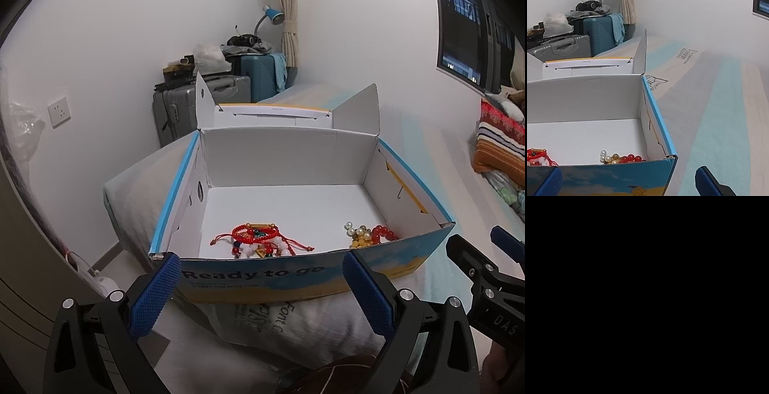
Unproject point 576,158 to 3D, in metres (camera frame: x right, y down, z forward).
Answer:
(-0.139, 0.117, 0.285)

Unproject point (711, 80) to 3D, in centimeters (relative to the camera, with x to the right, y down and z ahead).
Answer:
(30.0, -8.8, 74.3)

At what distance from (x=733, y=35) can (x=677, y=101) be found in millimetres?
945

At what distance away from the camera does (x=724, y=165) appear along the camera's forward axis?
0.297 m

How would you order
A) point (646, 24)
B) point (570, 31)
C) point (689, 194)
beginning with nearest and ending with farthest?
point (689, 194)
point (570, 31)
point (646, 24)

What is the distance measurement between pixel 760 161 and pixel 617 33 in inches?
48.42

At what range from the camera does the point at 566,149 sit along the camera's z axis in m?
0.304

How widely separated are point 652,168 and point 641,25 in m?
1.393

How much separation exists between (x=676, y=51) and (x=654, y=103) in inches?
36.14

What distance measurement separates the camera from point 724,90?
66.3cm

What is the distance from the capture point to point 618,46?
3.707ft

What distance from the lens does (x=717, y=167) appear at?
0.961ft

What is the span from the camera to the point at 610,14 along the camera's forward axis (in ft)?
3.763

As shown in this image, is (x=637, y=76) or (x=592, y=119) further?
(x=592, y=119)

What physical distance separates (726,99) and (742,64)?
0.636 m

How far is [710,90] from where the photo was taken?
2.124 feet

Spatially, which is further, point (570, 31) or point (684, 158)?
point (570, 31)

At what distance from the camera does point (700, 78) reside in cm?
76.5

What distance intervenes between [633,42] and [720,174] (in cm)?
111.0

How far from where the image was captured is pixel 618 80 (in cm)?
35.8

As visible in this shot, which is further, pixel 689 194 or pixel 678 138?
pixel 678 138

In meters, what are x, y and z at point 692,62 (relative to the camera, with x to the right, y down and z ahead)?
(0.272, -0.221, 0.965)

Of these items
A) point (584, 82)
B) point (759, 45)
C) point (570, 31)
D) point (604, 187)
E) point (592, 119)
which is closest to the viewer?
point (604, 187)
